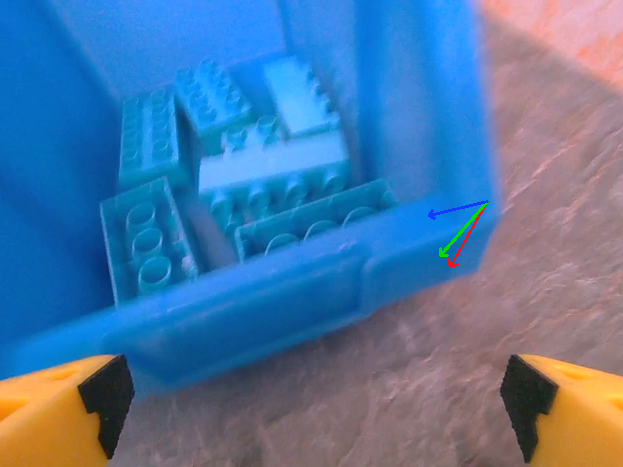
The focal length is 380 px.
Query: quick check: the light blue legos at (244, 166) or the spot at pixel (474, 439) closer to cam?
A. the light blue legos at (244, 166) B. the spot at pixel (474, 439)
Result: B. the spot at pixel (474, 439)
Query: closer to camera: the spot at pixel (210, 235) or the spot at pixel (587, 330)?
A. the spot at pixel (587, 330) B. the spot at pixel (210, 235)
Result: A. the spot at pixel (587, 330)
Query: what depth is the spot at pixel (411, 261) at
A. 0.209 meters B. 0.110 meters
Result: B. 0.110 meters
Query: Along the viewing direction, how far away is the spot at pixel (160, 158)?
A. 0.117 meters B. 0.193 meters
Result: B. 0.193 meters
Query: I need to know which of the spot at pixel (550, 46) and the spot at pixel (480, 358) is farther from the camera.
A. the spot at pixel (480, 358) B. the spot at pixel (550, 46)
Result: B. the spot at pixel (550, 46)
